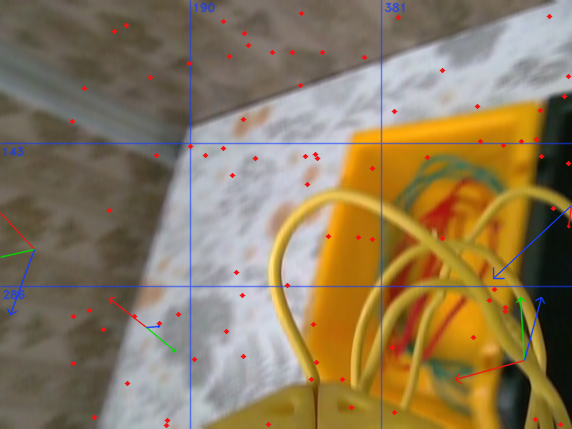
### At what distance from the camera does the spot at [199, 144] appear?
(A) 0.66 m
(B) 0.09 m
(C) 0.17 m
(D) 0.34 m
A

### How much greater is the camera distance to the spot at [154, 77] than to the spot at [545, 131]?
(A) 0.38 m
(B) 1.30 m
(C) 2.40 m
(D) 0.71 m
A

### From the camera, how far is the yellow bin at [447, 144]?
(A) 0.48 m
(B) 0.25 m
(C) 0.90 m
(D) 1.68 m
B

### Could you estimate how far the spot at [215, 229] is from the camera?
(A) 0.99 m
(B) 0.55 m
B

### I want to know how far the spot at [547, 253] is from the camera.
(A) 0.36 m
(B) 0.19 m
B

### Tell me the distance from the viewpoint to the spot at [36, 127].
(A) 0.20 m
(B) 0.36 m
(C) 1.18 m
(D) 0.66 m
D

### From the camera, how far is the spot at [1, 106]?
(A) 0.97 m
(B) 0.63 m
B

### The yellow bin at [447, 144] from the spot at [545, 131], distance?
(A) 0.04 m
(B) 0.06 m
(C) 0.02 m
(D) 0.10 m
B

